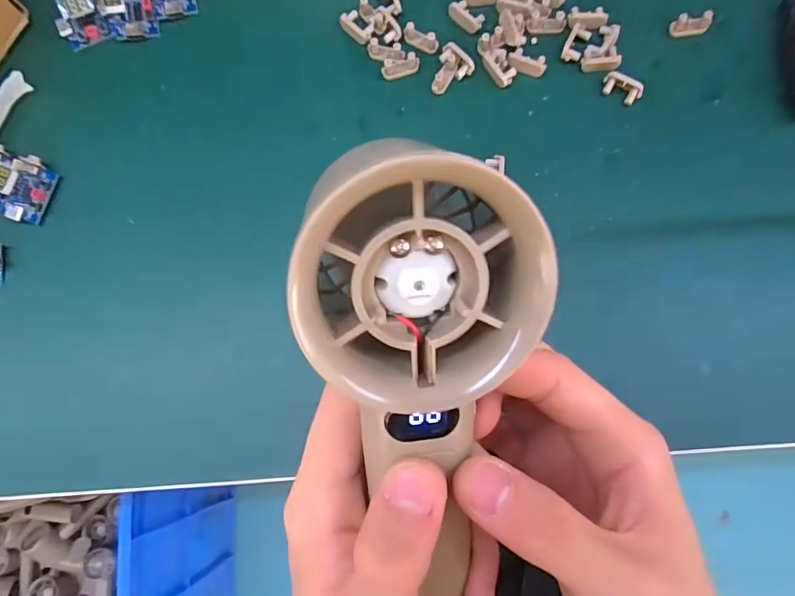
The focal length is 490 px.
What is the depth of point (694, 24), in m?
0.24
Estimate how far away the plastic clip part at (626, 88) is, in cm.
24.2
